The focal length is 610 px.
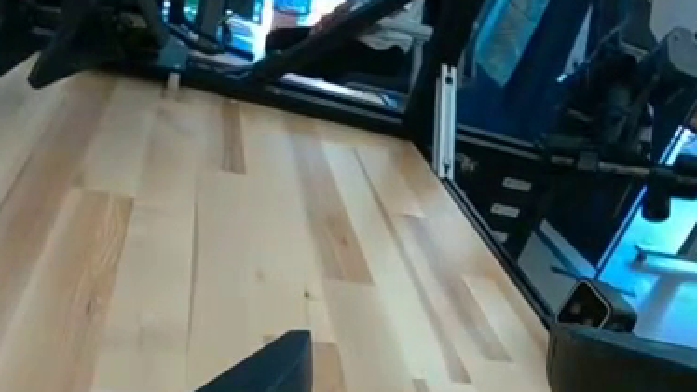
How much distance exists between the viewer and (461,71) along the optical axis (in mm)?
800

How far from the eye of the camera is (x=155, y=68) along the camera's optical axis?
70.9 centimetres

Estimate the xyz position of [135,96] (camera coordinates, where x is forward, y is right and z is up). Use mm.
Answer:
(666, -228, 105)

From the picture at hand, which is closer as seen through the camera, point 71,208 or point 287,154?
point 71,208

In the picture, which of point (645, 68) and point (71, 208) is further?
point (645, 68)

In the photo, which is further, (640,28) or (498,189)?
(498,189)

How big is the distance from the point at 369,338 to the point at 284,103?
436 mm

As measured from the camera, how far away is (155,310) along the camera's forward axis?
1.196 feet

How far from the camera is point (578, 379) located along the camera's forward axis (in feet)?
0.292

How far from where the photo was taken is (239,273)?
42.7cm

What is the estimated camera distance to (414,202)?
641 mm

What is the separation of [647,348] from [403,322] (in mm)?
355

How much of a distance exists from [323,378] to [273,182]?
0.260 meters

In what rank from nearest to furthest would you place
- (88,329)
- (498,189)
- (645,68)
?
(88,329), (645,68), (498,189)

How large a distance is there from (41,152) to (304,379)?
0.463 metres

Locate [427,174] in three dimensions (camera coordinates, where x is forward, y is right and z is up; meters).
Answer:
(0.738, 0.097, 0.025)

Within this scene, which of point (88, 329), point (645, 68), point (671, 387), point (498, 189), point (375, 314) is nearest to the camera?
point (671, 387)

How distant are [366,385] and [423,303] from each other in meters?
0.120

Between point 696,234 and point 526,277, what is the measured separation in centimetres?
307.4

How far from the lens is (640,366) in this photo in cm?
7.6

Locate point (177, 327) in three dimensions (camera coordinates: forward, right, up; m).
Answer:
(0.358, -0.102, -0.079)

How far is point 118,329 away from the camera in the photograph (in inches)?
13.44

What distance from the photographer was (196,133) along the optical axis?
62.5 cm
